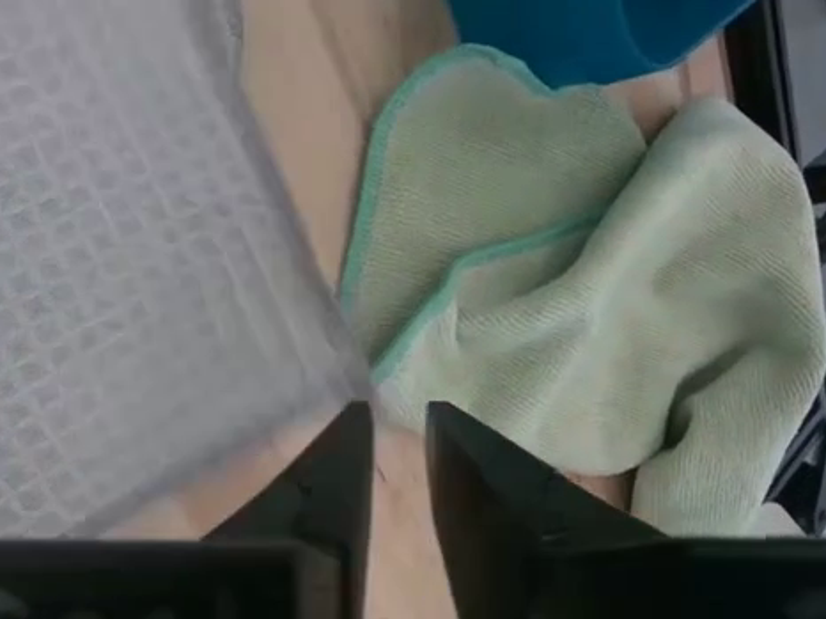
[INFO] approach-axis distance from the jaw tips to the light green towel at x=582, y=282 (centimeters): 11.2
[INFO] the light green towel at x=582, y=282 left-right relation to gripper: right
